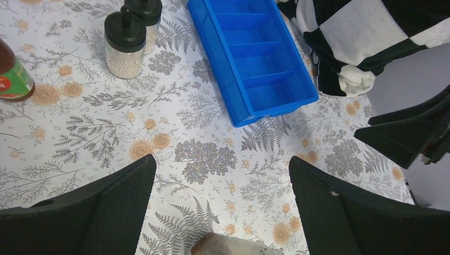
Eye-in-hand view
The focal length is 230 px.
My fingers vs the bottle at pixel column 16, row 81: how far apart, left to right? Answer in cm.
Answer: left by 29.3 centimetres
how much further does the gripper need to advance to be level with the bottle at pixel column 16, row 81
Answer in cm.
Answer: approximately 17.5 centimetres
